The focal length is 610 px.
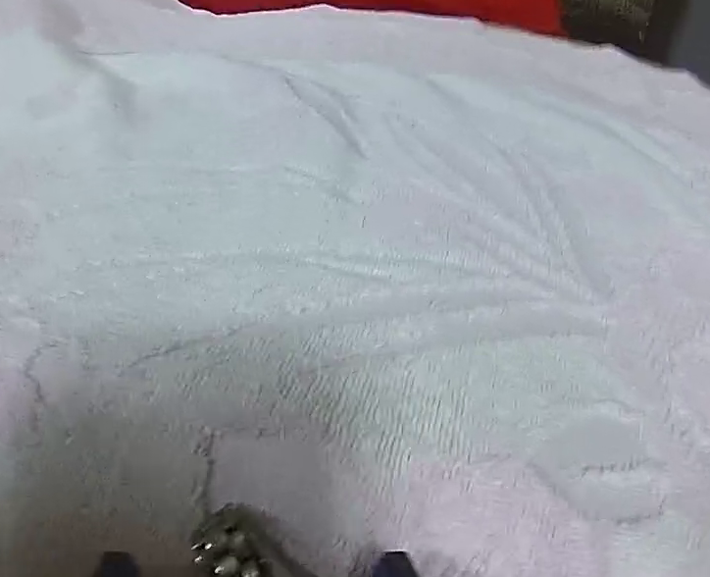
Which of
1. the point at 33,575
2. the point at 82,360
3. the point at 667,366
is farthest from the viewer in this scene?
the point at 667,366

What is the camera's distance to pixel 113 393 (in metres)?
0.144

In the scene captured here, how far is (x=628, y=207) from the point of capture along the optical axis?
245 millimetres

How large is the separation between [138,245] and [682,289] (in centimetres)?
19.9

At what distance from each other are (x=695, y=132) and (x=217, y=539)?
368mm

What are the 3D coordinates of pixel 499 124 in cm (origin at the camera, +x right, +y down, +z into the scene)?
(7.5, -8.5, 29.3)

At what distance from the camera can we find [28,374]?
148 millimetres

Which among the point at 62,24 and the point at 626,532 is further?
the point at 62,24

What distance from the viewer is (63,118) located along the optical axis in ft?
0.943

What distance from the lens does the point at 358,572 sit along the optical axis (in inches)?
4.59

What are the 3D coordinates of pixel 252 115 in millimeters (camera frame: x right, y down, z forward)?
(-46, -85, 281)

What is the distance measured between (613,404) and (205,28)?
1.244 ft

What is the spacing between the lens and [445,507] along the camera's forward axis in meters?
0.128

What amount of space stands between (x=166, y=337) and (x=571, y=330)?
0.122m

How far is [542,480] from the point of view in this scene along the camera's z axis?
13.5cm

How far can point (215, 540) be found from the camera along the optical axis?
0.117 m

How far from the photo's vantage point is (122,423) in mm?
139

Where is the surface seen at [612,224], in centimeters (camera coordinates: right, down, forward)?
(10.6, -3.0, 23.2)

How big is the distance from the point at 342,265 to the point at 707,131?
302mm

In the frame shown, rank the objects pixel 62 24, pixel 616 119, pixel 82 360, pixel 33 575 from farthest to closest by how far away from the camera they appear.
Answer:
pixel 62 24, pixel 616 119, pixel 82 360, pixel 33 575

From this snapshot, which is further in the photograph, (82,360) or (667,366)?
(667,366)

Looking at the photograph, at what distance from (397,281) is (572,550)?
0.098 m

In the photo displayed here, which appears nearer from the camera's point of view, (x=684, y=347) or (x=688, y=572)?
(x=688, y=572)
